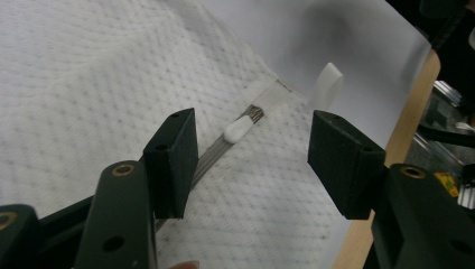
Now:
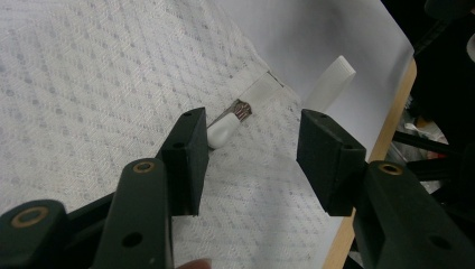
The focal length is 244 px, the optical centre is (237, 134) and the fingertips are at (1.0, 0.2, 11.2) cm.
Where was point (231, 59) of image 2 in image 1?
[245, 74]
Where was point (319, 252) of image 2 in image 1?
[331, 245]
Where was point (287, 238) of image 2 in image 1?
[298, 230]
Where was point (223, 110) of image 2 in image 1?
[240, 114]
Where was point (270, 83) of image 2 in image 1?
[279, 89]
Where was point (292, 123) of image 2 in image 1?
[299, 122]
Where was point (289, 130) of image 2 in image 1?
[296, 127]
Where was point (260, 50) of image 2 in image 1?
[270, 64]
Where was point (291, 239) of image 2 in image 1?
[302, 231]
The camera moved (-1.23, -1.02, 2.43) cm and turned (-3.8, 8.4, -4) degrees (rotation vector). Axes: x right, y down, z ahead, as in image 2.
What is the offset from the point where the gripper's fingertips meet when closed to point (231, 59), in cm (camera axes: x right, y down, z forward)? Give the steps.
Match in image 1: (245, 74)
Lens distortion: small
Corrected for the turn = (245, 74) rotated by (3.8, -8.4, 4) degrees = (214, 56)
Disparity in x = 214 − 231 = -17 px
Pixels from centre = 214 − 237 = -23 px
Depth = (focal length × move right − pixels from centre × move ahead) / disparity = (244 × (-1.23) − (-23) × 2.43) / (-17) = (-300.12 − (-55.89)) / (-17) = -244.23 / (-17) = 14.4 cm
Right of the camera = (x − centre x) × depth / focal length = (231 − 237) × 14.4 / 244 = -0.4 cm
Down from the camera = (y − centre y) × depth / focal length = (59 − 134) × 14.4 / 244 = -4.4 cm
Offset = (right, down, depth) − fingertips = (-0.4, -4.4, 14.4) − (1.0, 0.2, 11.2) = (-1.4, -4.6, 3.2) cm
Is that point where the fingertips would close? no
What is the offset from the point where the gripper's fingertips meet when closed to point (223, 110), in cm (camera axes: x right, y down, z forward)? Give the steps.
Match in image 1: (240, 114)
Lens distortion: small
Corrected for the turn = (240, 114) rotated by (3.8, -8.4, 4) degrees = (206, 96)
Disparity in x = 206 − 223 = -17 px
Pixels from centre = 206 − 237 = -31 px
Depth = (focal length × move right − pixels from centre × move ahead) / disparity = (244 × (-1.23) − (-31) × 2.43) / (-17) = (-300.12 − (-75.33)) / (-17) = -224.79 / (-17) = 13.2 cm
Right of the camera = (x − centre x) × depth / focal length = (223 − 237) × 13.2 / 244 = -0.8 cm
Down from the camera = (y − centre y) × depth / focal length = (110 − 134) × 13.2 / 244 = -1.3 cm
Offset = (right, down, depth) − fingertips = (-0.8, -1.3, 13.2) − (1.0, 0.2, 11.2) = (-1.8, -1.5, 2.0) cm
Is that point where the fingertips would close? no
